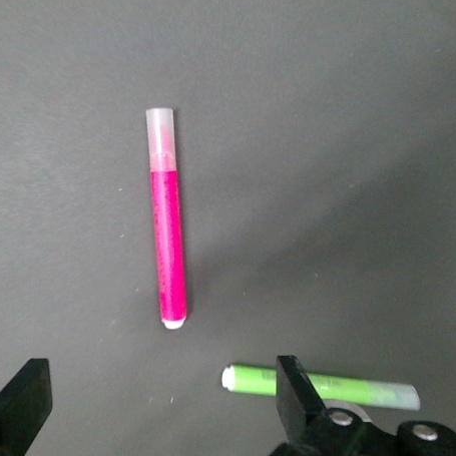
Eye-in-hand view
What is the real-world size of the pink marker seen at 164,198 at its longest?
13.5 cm or so.
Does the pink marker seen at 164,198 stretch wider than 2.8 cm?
Nope
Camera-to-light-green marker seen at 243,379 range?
Somewhere near 25.6 cm.
